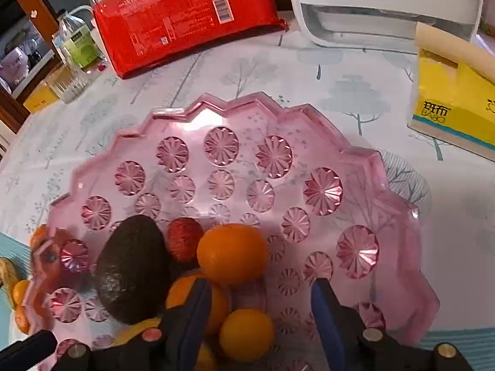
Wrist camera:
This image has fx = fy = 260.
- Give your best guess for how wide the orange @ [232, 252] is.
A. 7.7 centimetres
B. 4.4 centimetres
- B
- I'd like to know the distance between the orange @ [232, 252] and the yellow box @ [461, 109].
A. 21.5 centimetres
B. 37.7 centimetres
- A
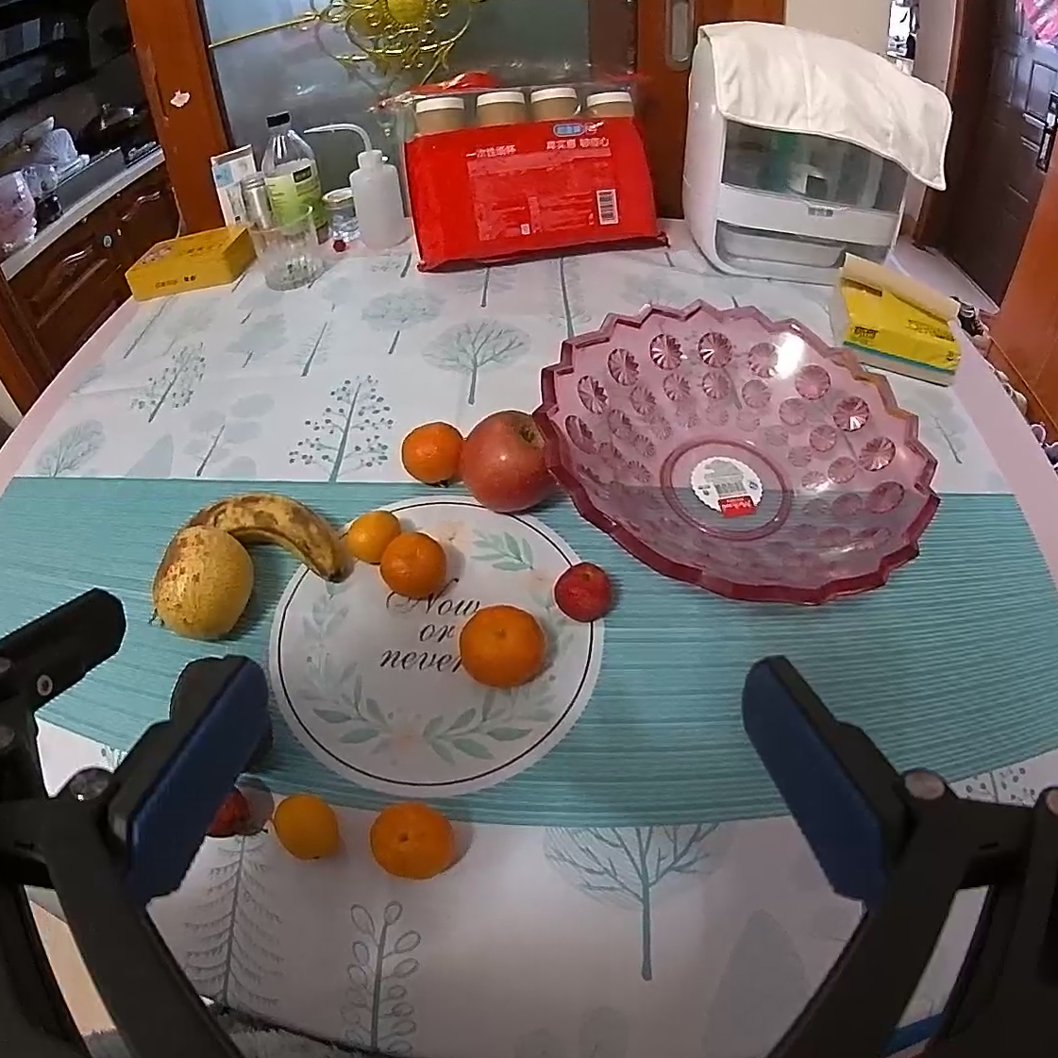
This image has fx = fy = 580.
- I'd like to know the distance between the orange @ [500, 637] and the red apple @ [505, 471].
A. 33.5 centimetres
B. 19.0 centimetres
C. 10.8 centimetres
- C
